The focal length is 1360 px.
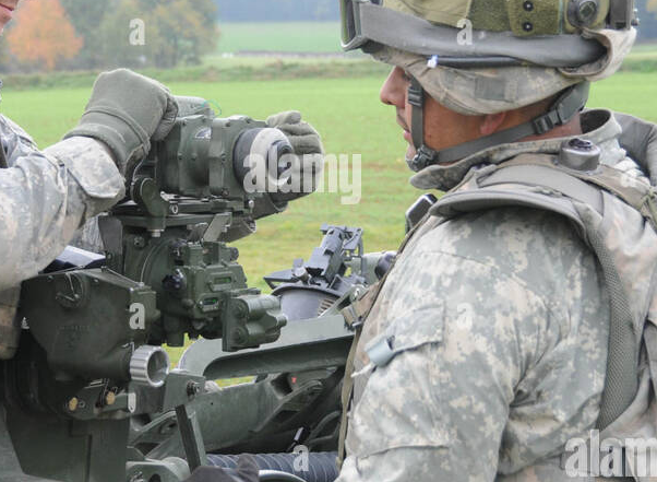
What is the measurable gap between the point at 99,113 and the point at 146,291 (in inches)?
19.8

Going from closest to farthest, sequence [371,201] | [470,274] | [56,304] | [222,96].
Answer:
[470,274], [56,304], [371,201], [222,96]

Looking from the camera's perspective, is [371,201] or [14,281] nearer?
[14,281]

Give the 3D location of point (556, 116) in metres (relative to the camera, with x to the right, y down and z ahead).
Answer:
(0.55, -0.30, 3.28)

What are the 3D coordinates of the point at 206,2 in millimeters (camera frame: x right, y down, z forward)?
(-5782, -11303, 64340)

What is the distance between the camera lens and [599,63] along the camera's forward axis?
3.20 meters

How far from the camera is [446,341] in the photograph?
2.89 metres

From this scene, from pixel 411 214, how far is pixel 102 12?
175ft

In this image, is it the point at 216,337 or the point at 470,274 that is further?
the point at 216,337

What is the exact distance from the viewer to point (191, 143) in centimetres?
389

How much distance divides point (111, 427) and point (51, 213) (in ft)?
3.78

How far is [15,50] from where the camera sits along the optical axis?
53.9m

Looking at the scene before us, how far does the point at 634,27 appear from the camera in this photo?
3324 mm

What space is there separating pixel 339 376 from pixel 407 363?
10.8ft

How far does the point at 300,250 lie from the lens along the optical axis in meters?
18.3

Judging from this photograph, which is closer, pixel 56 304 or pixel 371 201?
pixel 56 304

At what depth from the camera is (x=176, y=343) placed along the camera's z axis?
14.2ft

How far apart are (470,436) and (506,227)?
1.57ft

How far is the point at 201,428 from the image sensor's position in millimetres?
5891

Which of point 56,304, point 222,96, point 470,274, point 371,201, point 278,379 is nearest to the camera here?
point 470,274

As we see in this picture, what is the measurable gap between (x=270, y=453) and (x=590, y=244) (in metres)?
3.52

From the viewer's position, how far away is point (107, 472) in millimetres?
4402

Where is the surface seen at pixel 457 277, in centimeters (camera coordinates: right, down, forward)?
(28, 8, 296)
